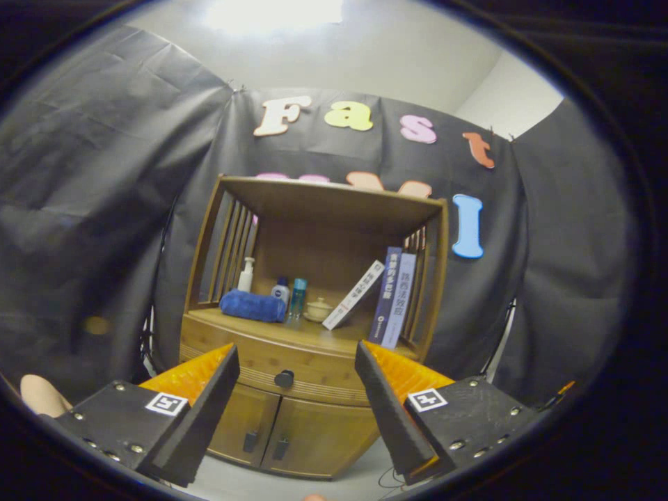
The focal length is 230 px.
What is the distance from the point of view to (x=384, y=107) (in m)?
1.025

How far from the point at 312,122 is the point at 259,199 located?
2.221ft

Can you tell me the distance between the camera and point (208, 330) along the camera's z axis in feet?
1.334

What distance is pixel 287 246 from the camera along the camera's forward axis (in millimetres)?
815

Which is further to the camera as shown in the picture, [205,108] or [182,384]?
[205,108]

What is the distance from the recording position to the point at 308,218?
753mm

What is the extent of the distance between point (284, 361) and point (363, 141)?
3.373ft

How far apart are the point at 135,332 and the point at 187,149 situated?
90.7 centimetres

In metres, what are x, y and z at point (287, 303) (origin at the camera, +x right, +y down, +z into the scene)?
(-0.150, 0.200, 0.725)

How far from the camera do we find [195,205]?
2.622 feet

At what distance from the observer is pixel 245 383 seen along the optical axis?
0.382 m

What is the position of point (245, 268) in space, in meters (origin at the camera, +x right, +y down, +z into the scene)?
(-0.289, 0.069, 0.709)

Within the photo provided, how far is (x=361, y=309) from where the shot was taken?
0.743 meters

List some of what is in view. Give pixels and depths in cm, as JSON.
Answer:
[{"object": "small lidded pot", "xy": [319, 308], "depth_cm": 65.9}, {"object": "rolled blue towel", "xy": [252, 306], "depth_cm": 52.8}, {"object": "wooden cabinet", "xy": [293, 326], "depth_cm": 56.1}, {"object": "white pump bottle", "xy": [246, 275], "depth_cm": 70.6}, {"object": "shelf", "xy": [328, 198], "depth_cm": 56.0}, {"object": "round dark knob", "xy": [284, 378], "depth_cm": 36.9}]

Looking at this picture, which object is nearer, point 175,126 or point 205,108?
point 175,126

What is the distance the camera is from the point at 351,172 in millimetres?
899

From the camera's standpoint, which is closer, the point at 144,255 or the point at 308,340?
the point at 308,340

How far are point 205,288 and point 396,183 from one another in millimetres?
909
